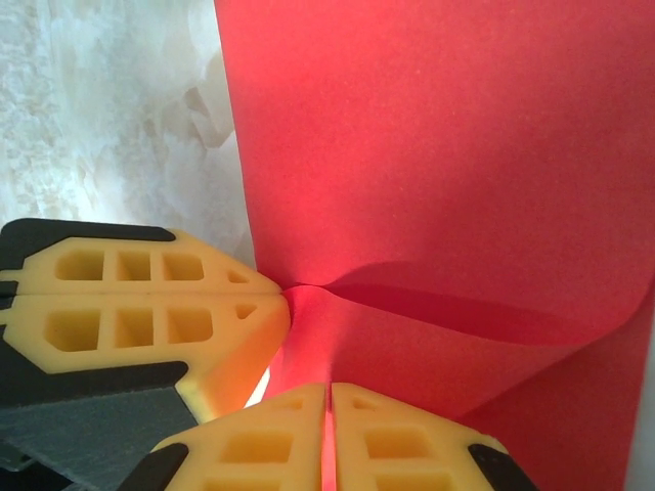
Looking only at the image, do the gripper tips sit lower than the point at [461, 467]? no
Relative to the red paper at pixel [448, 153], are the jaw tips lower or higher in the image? lower
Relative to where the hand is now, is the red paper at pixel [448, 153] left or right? right
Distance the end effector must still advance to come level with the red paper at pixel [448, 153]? 0.5 cm
